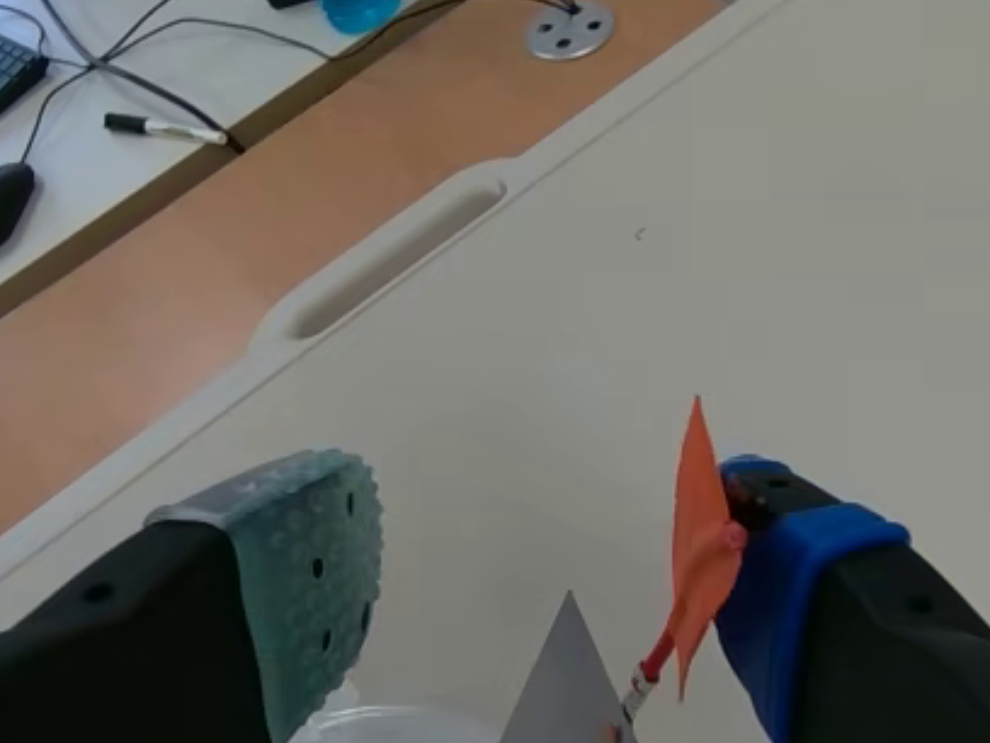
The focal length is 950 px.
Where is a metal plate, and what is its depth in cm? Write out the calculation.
Pixel: (556, 35)
Edge pixels: (526, 40), (612, 22)
Size in the image = √((612 - 526)² + (40 - 22)²) = 88 px
Physical size ≈ 7.4 cm
Distance = focal length × physical size / size in the image = 950 × 7.4 / 88 = 79.9 cm
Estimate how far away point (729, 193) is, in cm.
35.4
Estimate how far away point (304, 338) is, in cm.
36.7
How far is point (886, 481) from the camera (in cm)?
28.2
